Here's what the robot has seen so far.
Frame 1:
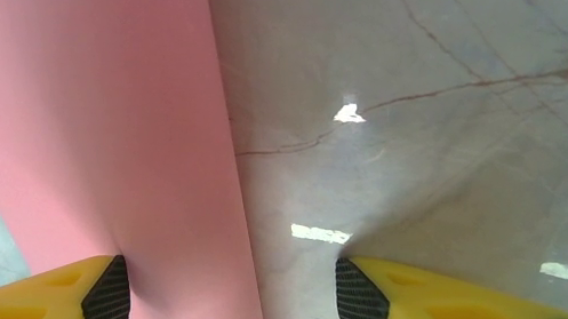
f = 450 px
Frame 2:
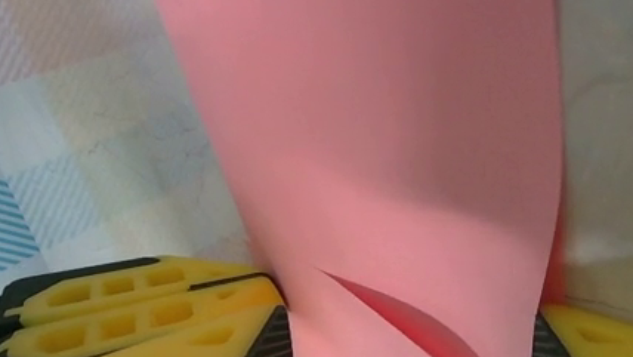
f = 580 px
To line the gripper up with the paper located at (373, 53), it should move 1 centimetre left and 4 centimetres up.
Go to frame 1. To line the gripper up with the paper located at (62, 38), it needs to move 3 centimetres left.
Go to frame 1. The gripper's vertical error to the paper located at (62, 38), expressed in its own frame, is 5 centimetres up.
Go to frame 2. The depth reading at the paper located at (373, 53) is 10 centimetres.
